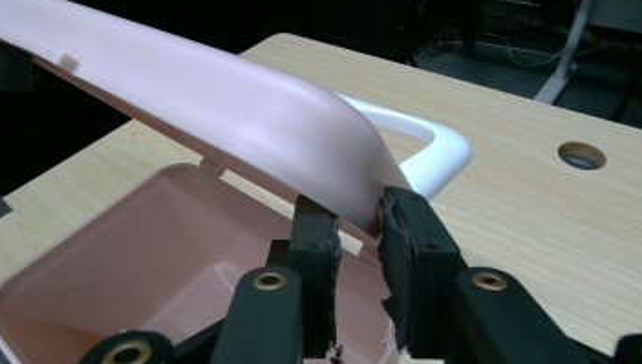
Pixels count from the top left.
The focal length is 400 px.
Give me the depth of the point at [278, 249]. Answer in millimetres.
Roughly 91 mm from the viewpoint.
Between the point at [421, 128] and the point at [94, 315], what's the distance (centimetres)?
I'd say 27.5 cm.
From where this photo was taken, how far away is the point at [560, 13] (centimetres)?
Roughly 183.5 cm.
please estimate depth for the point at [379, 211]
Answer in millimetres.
Depth: 98 mm.
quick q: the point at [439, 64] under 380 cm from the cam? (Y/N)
Y
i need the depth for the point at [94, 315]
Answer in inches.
Close to 11.7 in.
